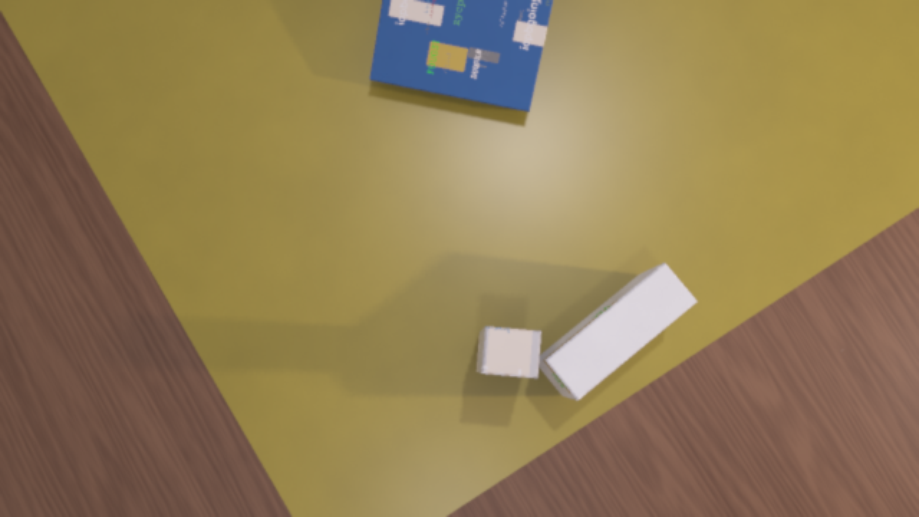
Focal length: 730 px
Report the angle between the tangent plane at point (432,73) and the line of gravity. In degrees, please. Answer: 69
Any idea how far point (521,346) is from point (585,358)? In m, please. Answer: 0.035
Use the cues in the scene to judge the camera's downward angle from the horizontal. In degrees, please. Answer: 82
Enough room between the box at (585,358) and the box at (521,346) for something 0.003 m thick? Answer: Yes.
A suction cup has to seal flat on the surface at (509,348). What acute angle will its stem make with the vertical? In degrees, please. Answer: 0
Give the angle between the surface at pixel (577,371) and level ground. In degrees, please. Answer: 0
